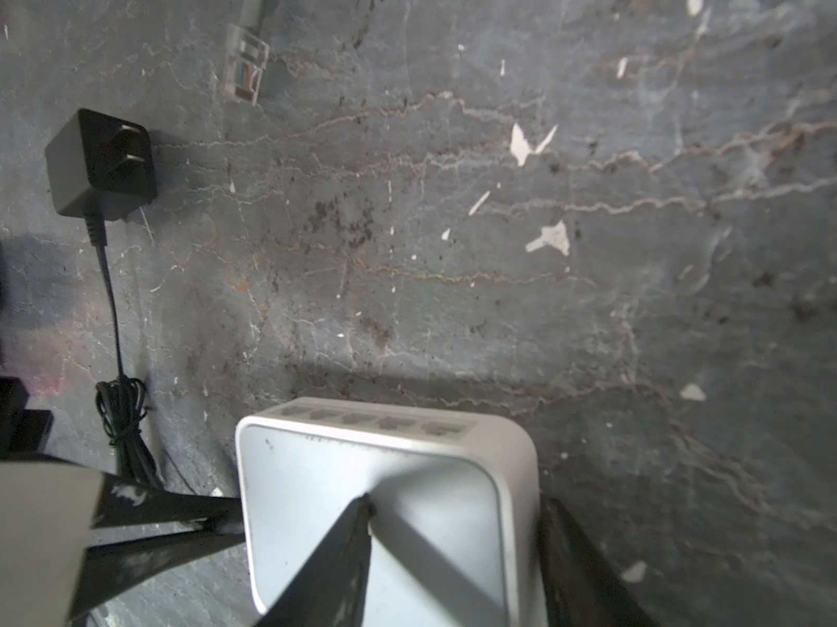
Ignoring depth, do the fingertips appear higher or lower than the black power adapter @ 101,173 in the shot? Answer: lower
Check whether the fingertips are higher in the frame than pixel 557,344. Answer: no
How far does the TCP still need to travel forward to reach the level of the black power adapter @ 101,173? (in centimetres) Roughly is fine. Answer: 12 cm
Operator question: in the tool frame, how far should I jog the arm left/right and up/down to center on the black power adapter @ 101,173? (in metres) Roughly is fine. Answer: left: 0.17 m, up: 0.07 m
